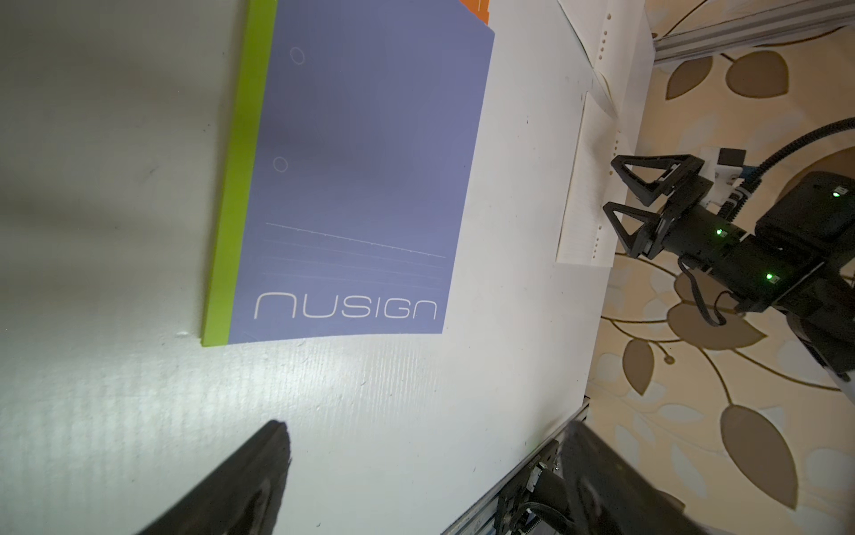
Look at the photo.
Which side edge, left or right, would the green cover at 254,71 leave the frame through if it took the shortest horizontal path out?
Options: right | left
left
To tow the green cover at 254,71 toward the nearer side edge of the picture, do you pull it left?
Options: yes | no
yes
